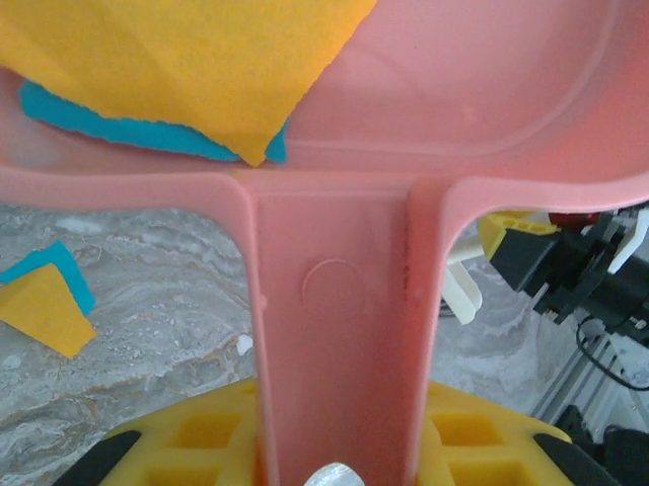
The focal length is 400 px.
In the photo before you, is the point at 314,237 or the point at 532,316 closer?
the point at 314,237

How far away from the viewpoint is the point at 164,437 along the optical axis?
0.061 metres

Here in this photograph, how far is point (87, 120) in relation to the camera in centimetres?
7.3

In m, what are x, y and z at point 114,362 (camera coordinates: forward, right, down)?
(0.321, -0.175, 0.097)

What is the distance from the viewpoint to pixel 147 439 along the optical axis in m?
0.061

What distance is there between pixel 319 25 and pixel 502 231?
289 mm

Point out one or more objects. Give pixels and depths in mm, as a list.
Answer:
- pink dustpan (336, 304): 57 mm

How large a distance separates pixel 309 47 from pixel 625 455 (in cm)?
64.8

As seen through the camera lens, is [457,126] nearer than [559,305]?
Yes

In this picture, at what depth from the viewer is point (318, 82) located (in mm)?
79

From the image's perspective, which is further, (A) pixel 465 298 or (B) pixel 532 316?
(B) pixel 532 316

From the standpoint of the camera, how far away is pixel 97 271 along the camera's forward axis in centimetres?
33.4

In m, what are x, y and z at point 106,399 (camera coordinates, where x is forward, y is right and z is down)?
(0.311, -0.175, 0.123)

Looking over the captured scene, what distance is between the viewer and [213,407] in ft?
0.231

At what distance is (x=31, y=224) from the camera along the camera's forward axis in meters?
0.318

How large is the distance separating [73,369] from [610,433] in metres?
0.643

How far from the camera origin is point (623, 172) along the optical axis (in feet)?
0.200

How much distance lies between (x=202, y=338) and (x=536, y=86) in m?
0.345
